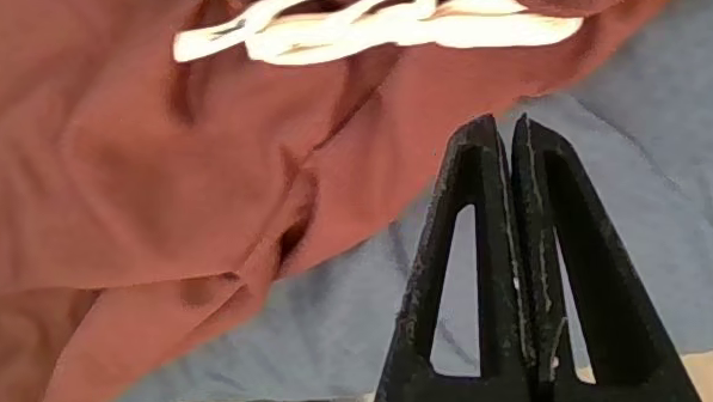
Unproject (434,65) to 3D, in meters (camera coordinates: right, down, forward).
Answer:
(0.029, -0.050, 0.277)

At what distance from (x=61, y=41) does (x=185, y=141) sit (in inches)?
3.13

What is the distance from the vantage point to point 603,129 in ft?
0.979

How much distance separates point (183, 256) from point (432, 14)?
14.2cm

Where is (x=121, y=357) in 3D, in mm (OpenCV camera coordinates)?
(-105, 70, 365)

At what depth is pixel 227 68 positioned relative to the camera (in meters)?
0.308

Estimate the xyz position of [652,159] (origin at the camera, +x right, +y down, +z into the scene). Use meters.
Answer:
(0.119, -0.017, 0.298)

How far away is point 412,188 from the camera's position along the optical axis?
0.965ft

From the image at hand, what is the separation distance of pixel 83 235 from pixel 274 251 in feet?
0.269

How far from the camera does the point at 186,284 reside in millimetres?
344

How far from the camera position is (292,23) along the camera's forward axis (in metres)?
0.268

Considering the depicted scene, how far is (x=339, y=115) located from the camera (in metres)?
0.301

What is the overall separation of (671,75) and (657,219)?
60mm

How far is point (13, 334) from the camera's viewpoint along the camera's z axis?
0.400m

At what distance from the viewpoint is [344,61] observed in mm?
288

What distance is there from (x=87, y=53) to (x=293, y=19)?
11.7 cm

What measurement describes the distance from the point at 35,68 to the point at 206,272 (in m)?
0.123

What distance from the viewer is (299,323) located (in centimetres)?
37.0

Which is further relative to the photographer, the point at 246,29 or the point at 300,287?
the point at 300,287
